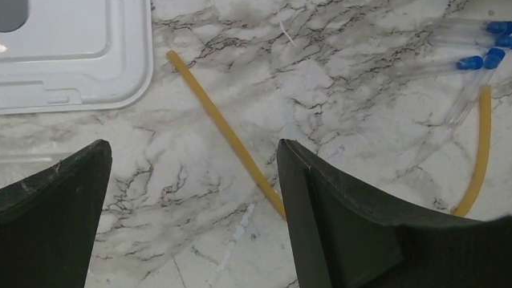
(1) Someone meant to say 'the left one' of the amber rubber tube at pixel x=210, y=107 and the lid at pixel x=12, y=33, as the camera sees them, but said 'the right one' by mistake. Which did they intend, the amber rubber tube at pixel x=210, y=107 or the lid at pixel x=12, y=33? Format: JSON
Solution: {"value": "the lid"}
(2) If this photo were flipped vertically, top to bottom, would the lid at pixel x=12, y=33 be on the right or left side of the amber rubber tube at pixel x=210, y=107? Format: JSON
Solution: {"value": "left"}
(3) With scissors working down from the picture's top, which of the lid at pixel x=12, y=33 or the amber rubber tube at pixel x=210, y=107 do they reach first? Format: JSON
Solution: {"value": "the lid"}
